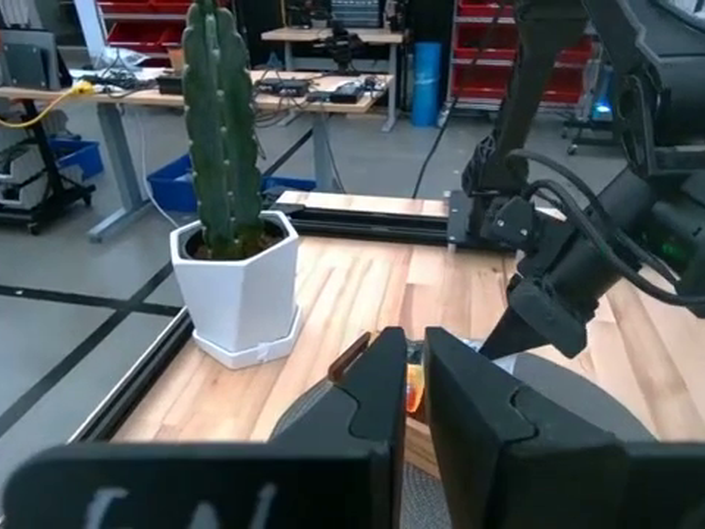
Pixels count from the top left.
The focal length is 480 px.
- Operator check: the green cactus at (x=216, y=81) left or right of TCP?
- Left
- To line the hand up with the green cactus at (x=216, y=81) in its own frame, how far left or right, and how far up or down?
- Left by 14.6 centimeters; up by 6.8 centimeters
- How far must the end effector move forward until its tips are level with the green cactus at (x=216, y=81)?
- About 34.2 centimeters
